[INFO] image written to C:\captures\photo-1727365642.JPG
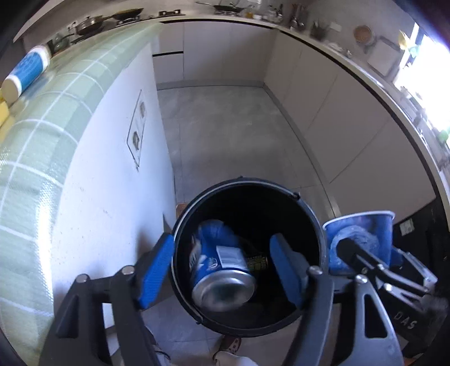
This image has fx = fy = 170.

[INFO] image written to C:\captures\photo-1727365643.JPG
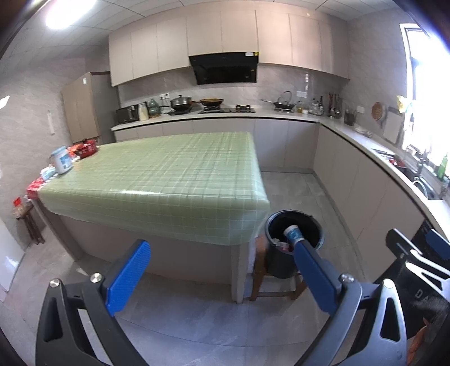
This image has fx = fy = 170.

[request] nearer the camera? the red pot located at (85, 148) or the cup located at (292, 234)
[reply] The cup.
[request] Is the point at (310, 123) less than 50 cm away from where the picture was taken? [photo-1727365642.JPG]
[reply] No.
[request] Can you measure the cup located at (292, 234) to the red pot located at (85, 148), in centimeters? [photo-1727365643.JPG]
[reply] Roughly 137.9 cm.
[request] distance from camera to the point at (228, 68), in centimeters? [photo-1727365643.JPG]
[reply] Roughly 181.9 cm.
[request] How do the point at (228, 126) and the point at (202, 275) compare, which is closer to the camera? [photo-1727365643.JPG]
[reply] The point at (202, 275).
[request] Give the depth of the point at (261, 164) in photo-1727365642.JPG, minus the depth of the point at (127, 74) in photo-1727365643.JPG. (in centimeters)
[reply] -65.8 cm.
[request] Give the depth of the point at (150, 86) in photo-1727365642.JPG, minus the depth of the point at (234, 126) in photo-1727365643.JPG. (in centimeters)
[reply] -151.8 cm.
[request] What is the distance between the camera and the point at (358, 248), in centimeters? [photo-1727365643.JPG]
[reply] Roughly 103.8 cm.
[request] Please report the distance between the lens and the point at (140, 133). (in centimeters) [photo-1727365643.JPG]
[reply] Roughly 213.2 cm.
